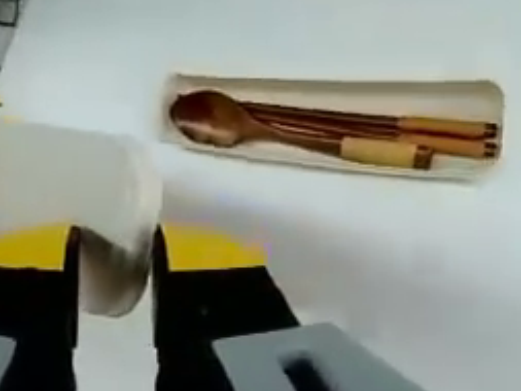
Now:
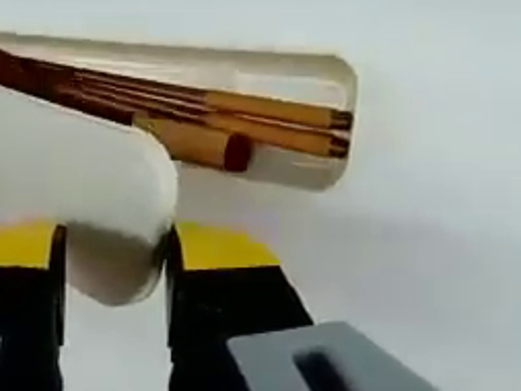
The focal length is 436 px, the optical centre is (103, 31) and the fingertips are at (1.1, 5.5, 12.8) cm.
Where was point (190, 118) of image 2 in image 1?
[386, 137]
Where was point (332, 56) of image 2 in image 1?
[484, 81]
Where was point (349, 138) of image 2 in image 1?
[497, 143]
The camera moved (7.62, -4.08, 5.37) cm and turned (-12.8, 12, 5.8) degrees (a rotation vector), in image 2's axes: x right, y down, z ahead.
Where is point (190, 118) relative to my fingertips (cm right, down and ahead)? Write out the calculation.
In image 1: (386, 137)
Lens distortion: too large to triangulate
Depth by eye ≈ 18.2 cm
Right of the camera = (x - centre x) × depth / focal length = (190 - 103) × 18.2 / 436 = 3.6 cm
Down from the camera = (y - centre y) × depth / focal length = (118 - 31) × 18.2 / 436 = 3.6 cm
From the fingertips = (right, down, depth) - fingertips = (3.6, 3.6, 18.2) - (1.1, 5.5, 12.8) = (2.5, -1.9, 5.4) cm
Between the fingers? no
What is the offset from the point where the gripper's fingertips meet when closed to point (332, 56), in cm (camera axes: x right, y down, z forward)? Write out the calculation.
In image 1: (484, 81)
Lens distortion: large, but it mostly cancels out here
Corrected for the turn = (484, 81) rotated by (12.8, -12, -5.8) degrees = (346, -47)
Parallax in y = -47 - 56 = -103 px
Pixels from centre = -47 - 31 = -78 px
Depth = (focal length × move down - pixels from centre × move ahead) / parallax = (436 × (-4.08) - (-78) × 5.37) / (-103) = (-1778.88 - (-418.86)) / (-103) = -1360.02 / (-103) = 13.2 cm
Right of the camera ≈ 7.7 cm
Down from the camera ≈ 0.8 cm
From the fingertips = (right, down, depth) - fingertips = (7.7, 0.8, 13.2) - (1.1, 5.5, 12.8) = (6.6, -4.7, 0.4) cm
Between the fingers? no
